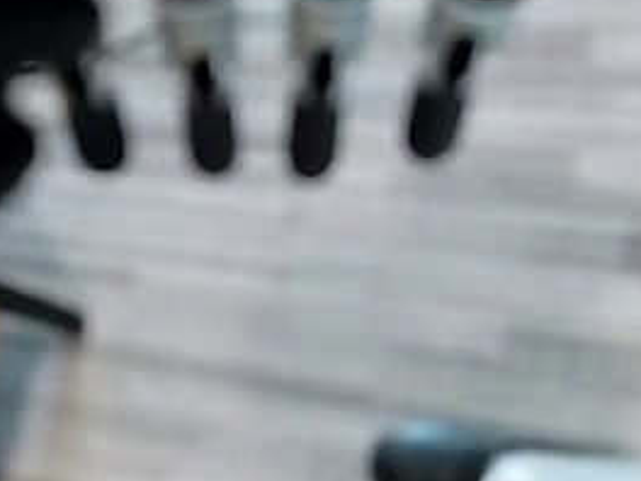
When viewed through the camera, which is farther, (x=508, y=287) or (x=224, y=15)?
(x=508, y=287)

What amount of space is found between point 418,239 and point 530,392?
15.4cm

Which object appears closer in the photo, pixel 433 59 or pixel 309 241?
pixel 433 59

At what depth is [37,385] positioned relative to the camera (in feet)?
2.293

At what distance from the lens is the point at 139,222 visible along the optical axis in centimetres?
72.5

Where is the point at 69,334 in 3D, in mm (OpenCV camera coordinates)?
(-236, 88, 704)

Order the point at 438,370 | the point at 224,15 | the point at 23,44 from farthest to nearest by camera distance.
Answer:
1. the point at 438,370
2. the point at 224,15
3. the point at 23,44

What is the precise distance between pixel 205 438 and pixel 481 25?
564 millimetres

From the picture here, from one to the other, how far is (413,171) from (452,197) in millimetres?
42

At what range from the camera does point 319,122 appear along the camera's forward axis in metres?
0.169

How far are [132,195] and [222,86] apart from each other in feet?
1.961

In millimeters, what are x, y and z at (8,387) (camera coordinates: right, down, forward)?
(-296, 140, 706)

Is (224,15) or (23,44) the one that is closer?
(23,44)

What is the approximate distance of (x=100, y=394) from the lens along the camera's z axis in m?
0.680

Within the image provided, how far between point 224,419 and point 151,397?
0.073 meters

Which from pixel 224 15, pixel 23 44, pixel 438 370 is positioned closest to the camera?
pixel 23 44

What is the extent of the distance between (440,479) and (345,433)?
0.089 m

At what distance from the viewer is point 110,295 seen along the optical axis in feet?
2.325

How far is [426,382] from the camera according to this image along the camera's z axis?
2.010 feet

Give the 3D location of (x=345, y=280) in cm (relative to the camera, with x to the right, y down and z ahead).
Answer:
(2.2, 3.5, 65.6)

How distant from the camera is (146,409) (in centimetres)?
66.5

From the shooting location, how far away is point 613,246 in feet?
2.001

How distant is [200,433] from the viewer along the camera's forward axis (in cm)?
64.6
